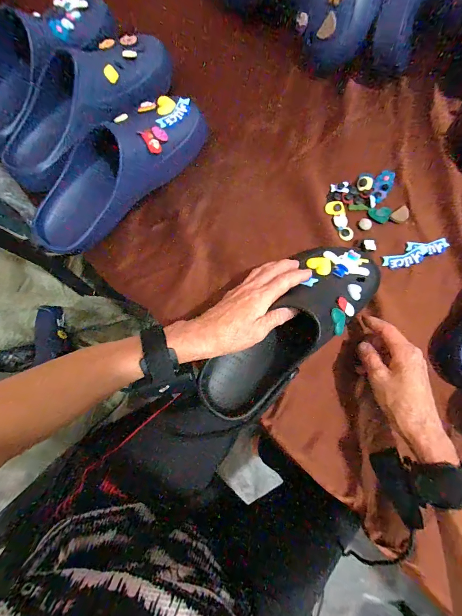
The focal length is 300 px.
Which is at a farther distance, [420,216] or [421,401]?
[420,216]

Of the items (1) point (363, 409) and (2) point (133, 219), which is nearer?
(1) point (363, 409)

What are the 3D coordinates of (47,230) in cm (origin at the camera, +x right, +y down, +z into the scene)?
(-26.3, -11.2, 43.7)

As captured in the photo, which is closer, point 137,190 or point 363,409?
point 363,409

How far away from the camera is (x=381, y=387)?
0.33 m

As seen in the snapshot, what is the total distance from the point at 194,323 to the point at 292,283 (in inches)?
4.77

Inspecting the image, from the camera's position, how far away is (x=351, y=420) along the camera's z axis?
15.26 inches

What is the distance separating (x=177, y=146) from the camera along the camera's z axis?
0.44 metres

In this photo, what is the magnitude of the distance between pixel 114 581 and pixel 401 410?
0.29 meters

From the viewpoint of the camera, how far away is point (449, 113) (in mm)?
492

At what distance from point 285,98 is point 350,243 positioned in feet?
0.89

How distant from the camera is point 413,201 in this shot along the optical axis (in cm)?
46.3

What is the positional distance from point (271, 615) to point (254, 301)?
451 millimetres

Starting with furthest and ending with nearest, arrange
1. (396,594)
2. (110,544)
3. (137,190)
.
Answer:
(396,594) → (137,190) → (110,544)

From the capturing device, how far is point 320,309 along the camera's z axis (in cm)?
36.5

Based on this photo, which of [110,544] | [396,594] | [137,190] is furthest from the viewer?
[396,594]

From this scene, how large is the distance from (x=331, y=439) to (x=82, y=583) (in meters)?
0.29

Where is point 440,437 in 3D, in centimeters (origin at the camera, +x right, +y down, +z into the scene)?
(20.2, 12.5, 29.3)

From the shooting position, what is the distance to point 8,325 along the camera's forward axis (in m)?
0.85

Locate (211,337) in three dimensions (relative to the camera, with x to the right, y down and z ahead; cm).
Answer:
(-2.0, 3.1, 31.6)

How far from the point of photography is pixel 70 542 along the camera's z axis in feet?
1.15

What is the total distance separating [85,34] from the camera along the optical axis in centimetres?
48.3

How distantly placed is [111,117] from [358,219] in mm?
391
